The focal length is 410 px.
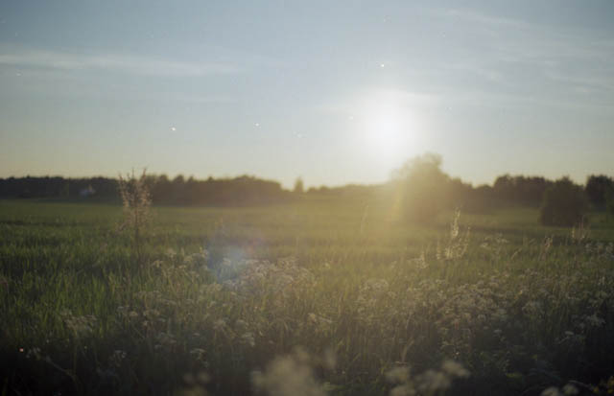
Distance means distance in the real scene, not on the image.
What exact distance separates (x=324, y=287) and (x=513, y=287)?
3136 mm

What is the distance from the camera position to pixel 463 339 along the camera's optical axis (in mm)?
4629

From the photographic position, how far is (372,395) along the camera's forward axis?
3.71m

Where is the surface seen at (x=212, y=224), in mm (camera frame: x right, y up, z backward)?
(-4725, -1343, -20266)

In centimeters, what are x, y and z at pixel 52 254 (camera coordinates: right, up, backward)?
(-554, -123, -882)

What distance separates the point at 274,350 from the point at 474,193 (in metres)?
63.9

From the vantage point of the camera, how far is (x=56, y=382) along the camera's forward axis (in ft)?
11.8

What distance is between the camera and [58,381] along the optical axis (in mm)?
3594

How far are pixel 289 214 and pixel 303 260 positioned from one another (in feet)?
86.4

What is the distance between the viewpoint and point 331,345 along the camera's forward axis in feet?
14.7

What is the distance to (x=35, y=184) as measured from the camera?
1215cm

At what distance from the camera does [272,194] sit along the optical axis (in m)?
63.8

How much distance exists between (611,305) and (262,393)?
5577 mm

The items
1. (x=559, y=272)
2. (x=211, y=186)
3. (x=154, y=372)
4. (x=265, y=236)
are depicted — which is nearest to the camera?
(x=154, y=372)

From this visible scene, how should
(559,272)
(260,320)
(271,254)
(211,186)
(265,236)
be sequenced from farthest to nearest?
(211,186), (265,236), (271,254), (559,272), (260,320)

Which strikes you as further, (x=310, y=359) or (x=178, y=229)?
(x=178, y=229)

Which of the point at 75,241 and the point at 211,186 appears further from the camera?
the point at 211,186

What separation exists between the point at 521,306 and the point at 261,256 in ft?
20.5

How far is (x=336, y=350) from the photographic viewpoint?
4.39 metres

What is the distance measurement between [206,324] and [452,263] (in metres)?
7.18

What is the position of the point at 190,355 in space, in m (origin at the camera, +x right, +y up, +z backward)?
(-1.15, -1.56, -4.02)

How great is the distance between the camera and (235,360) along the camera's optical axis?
3.90 meters

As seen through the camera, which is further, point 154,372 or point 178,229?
point 178,229
